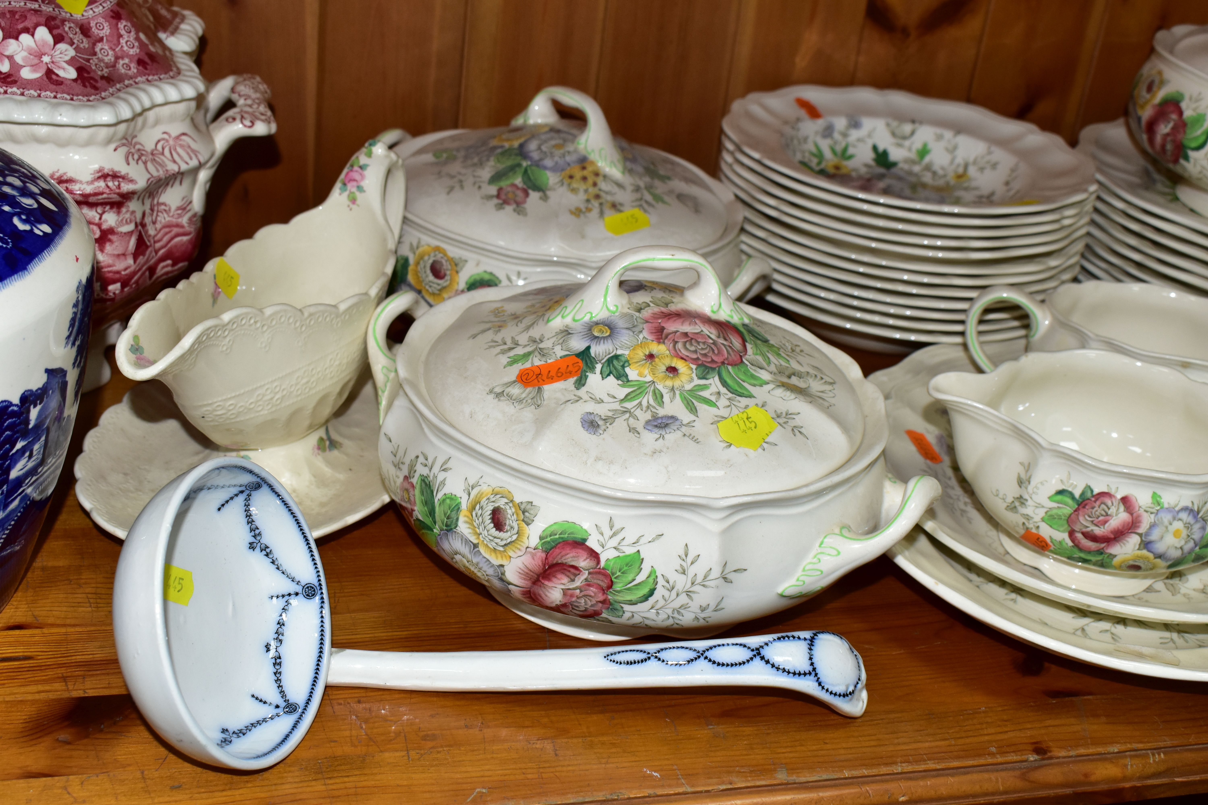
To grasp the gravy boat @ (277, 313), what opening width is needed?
Around 0.089 m across.
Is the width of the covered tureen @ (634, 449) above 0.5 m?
Nope
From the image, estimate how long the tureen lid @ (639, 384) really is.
I make the tureen lid @ (639, 384) about 0.203 m.
